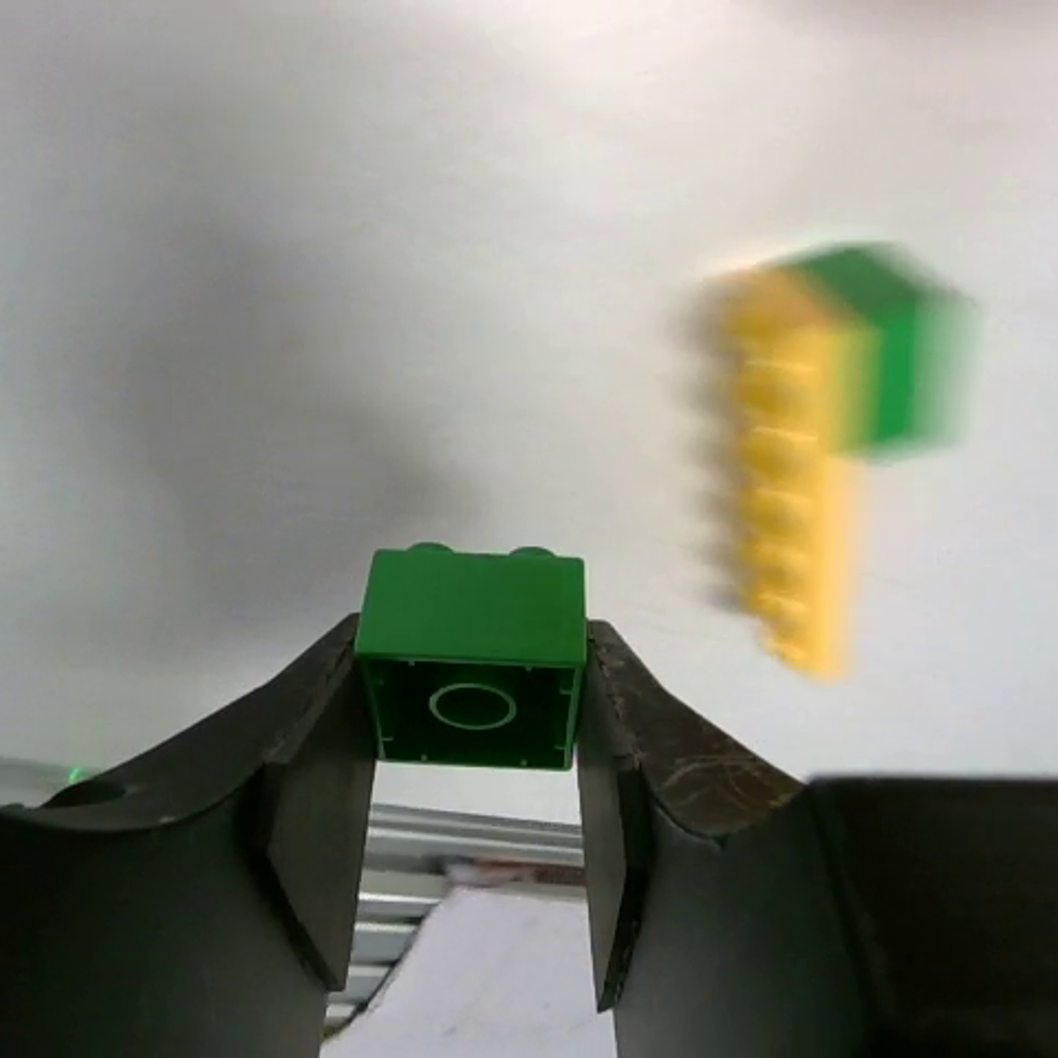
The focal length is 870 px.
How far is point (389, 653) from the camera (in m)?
0.127
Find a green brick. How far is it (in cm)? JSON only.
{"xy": [902, 395], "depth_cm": 16.8}
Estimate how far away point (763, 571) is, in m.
0.210
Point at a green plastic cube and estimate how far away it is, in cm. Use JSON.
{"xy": [470, 640], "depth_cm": 12.9}
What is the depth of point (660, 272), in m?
0.177
